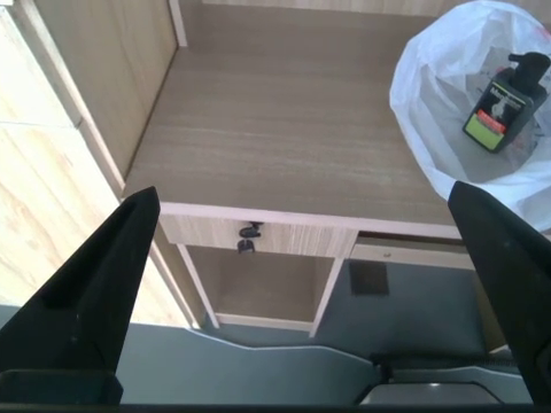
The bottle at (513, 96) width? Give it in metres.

0.061 metres.

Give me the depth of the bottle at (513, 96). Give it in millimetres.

442 millimetres.

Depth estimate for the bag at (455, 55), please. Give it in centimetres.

55.0 centimetres.

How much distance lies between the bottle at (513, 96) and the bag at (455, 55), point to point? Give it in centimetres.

14.5 centimetres.

